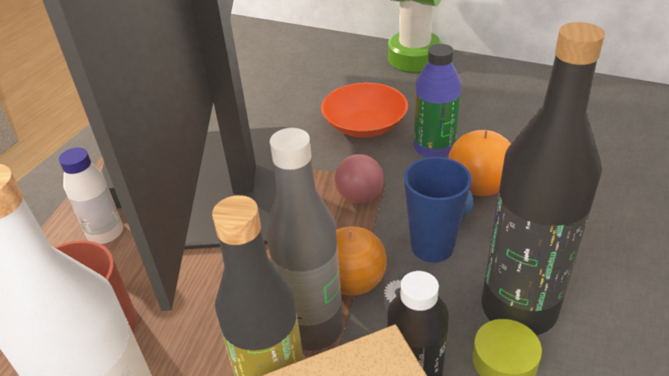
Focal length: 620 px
Operator: Which is closest to the camera between the bottle at (253, 295) and pixel (499, 131)?
Robot: the bottle at (253, 295)
Operator: Which is closest to the camera between pixel (264, 35) and the cylinder at (506, 349)?
Robot: the cylinder at (506, 349)
Operator: Which is closest to the camera between the ball at (358, 178) and pixel (335, 1)?
Robot: the ball at (358, 178)
Operator: Which is closest to the camera between pixel (232, 149) and pixel (243, 56)?
Robot: pixel (232, 149)
Operator: Which is closest to the camera between pixel (51, 86) and pixel (39, 207)?
Robot: pixel (39, 207)
